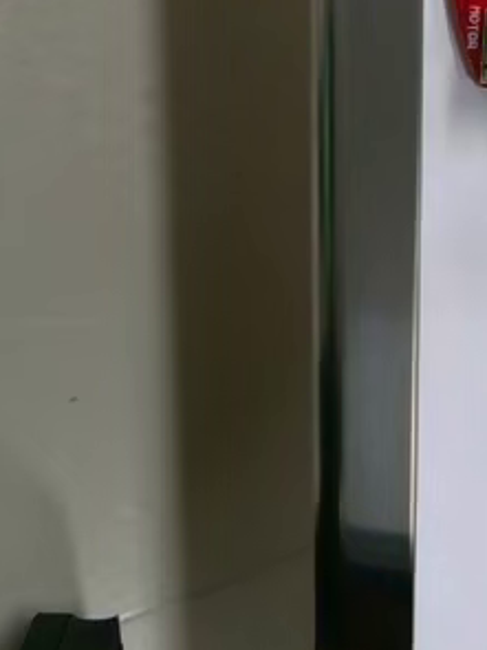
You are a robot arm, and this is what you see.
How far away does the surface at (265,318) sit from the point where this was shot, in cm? Around 11.5 centimetres.
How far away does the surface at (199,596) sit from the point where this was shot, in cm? Around 12.2 centimetres.
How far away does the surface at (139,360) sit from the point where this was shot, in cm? Around 10.9 centimetres.
